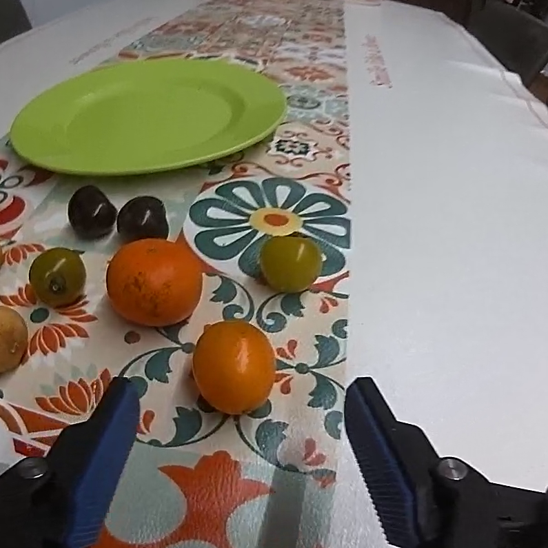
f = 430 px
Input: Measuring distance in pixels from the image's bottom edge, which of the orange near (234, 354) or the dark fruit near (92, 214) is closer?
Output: the orange
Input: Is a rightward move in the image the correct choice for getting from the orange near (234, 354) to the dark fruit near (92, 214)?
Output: no
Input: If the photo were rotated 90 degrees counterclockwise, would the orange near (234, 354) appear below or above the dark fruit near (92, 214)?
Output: above
